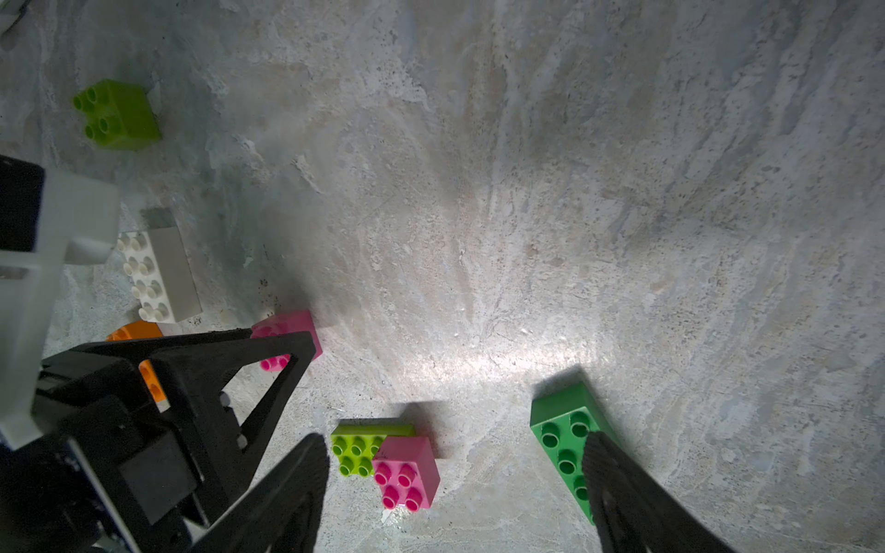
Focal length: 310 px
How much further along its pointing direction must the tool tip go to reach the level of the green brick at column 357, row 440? 80 millimetres
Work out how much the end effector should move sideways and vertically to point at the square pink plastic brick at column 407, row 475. 26 millimetres to the left; 88 millimetres down
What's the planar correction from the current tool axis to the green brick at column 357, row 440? 65 millimetres to the left; 104 millimetres down
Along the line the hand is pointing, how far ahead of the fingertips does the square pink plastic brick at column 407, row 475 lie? 48 millimetres
